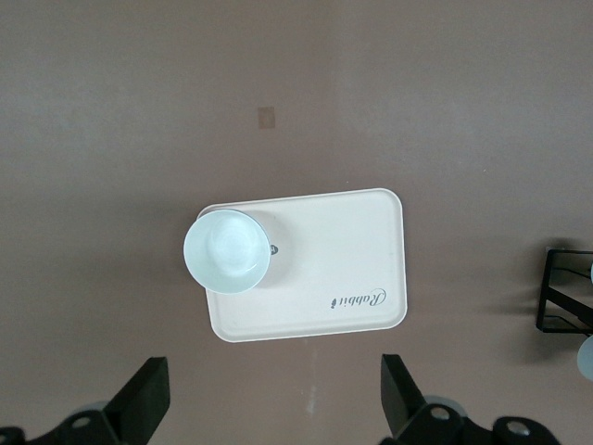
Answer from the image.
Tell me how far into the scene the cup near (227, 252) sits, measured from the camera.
530 mm
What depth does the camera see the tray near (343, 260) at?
547 mm
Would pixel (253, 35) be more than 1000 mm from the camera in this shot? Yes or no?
no
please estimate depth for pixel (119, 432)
109 mm
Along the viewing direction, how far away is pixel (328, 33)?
490 mm
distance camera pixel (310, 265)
549 mm
